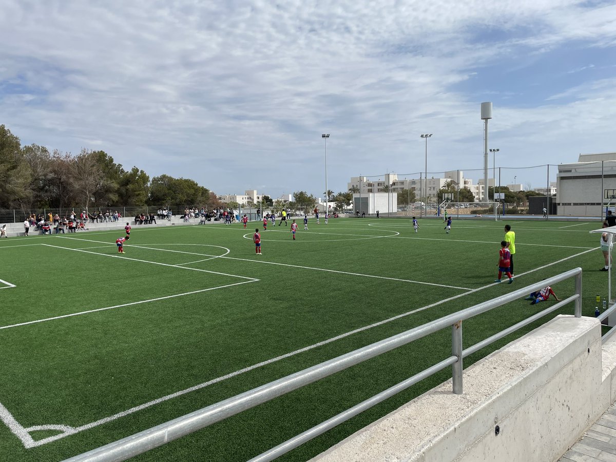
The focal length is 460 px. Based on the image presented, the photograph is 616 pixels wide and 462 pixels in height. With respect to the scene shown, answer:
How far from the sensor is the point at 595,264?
58.2 ft

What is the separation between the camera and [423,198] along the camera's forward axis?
228 ft

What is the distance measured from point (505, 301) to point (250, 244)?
25719 millimetres

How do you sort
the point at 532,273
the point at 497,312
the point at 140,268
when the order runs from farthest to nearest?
the point at 140,268
the point at 532,273
the point at 497,312

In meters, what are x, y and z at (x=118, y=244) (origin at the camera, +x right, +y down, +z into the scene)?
(-10.50, 0.75, 25.27)

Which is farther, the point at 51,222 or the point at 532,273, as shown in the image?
the point at 51,222

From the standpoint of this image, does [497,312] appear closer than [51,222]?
Yes

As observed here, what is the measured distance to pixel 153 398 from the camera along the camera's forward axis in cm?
652

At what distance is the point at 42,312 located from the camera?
11.9 metres

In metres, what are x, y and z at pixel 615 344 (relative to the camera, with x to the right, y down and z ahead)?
(4.09, 1.50, 6.05)

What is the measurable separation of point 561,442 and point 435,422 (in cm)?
203

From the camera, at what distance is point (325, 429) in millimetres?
2596

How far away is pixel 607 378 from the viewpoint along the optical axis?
5172 millimetres

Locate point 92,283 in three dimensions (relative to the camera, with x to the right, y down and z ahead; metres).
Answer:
(-7.63, 1.84, 16.12)

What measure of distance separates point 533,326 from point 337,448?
26.7 feet

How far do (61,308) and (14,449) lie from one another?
786 centimetres

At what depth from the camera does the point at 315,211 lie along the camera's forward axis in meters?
51.2

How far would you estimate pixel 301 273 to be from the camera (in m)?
17.0

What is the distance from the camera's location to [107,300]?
13164mm

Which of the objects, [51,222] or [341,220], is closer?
[51,222]

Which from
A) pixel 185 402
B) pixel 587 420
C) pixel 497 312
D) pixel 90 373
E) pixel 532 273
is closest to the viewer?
pixel 587 420

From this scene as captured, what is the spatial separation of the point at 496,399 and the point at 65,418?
5.38 meters

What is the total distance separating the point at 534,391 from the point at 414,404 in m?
1.23
